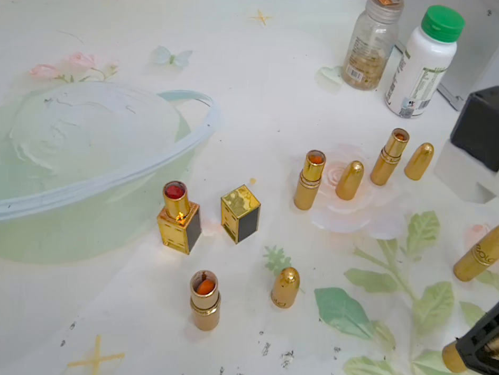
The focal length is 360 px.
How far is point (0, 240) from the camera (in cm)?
26.8
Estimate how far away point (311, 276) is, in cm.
29.7
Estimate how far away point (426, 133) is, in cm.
42.4
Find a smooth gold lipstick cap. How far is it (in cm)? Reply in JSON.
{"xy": [351, 179], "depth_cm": 32.9}
